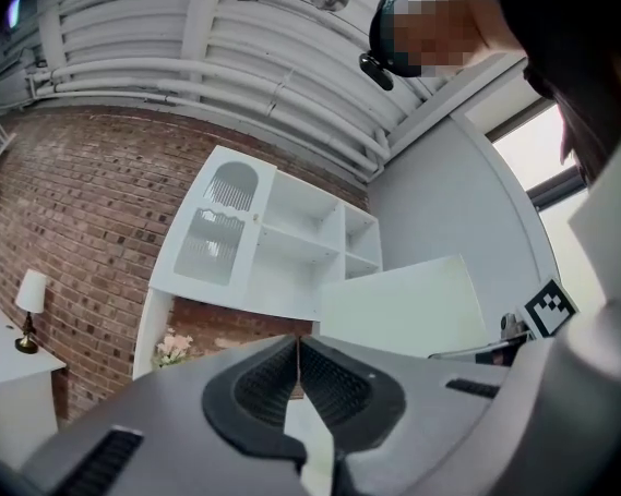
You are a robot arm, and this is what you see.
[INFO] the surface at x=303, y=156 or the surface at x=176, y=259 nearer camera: the surface at x=176, y=259
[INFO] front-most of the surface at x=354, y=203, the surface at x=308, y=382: the surface at x=308, y=382
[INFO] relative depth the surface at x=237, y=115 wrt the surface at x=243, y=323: 27.8 centimeters
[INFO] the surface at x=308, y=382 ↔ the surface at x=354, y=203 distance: 163.7 centimeters
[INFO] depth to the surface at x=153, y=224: 65.2 centimeters
